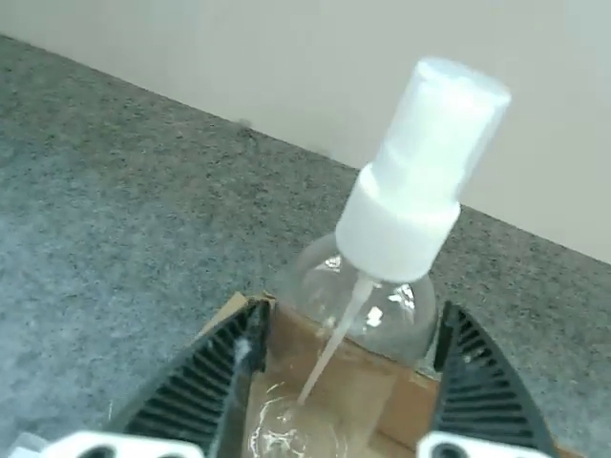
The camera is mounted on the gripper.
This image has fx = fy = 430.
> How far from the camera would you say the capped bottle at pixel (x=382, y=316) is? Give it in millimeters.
About 99 millimeters.
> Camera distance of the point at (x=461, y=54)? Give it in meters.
Somewhere near 0.234 meters.
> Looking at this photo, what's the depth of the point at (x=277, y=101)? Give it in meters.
Its depth is about 0.299 meters.
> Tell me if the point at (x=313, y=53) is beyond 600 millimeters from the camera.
No.
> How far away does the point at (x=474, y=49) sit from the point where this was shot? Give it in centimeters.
It's roughly 23.0 centimeters from the lens.
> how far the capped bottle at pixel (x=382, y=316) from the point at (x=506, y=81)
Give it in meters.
It's about 0.187 meters.
